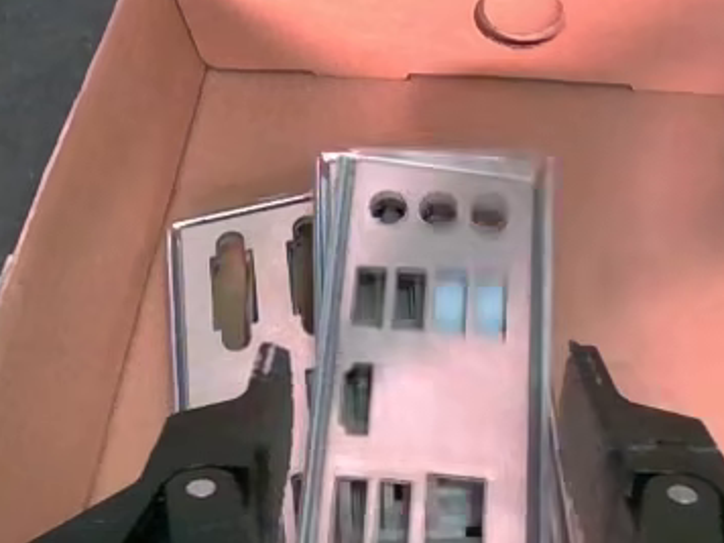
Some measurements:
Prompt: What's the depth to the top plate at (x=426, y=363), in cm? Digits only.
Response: 17.9

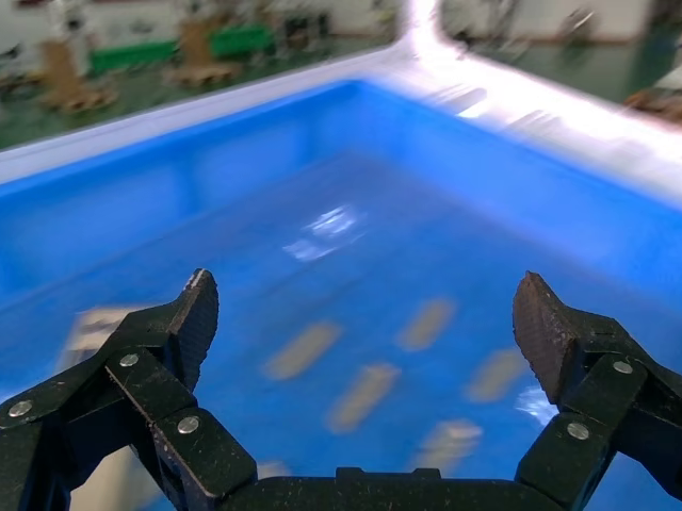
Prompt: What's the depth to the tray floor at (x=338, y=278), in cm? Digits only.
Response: 32.3

